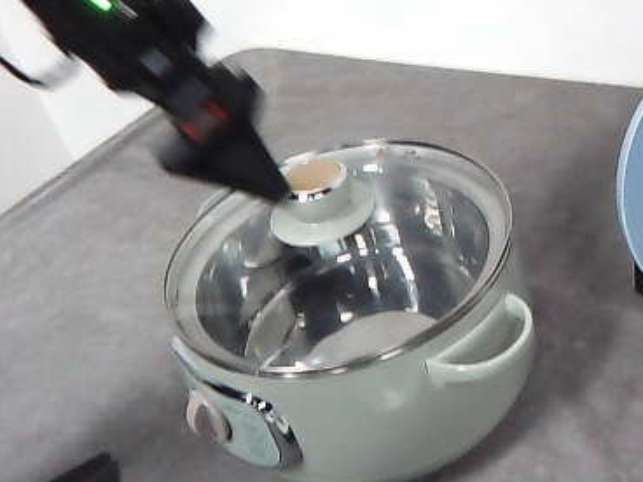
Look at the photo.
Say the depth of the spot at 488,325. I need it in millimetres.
466 millimetres.

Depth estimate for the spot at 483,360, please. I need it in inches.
18.4 inches.

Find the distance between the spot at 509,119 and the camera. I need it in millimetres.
854 millimetres.

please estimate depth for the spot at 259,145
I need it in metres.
0.471 metres.

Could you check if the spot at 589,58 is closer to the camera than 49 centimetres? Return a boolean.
False

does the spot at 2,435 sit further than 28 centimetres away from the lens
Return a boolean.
True

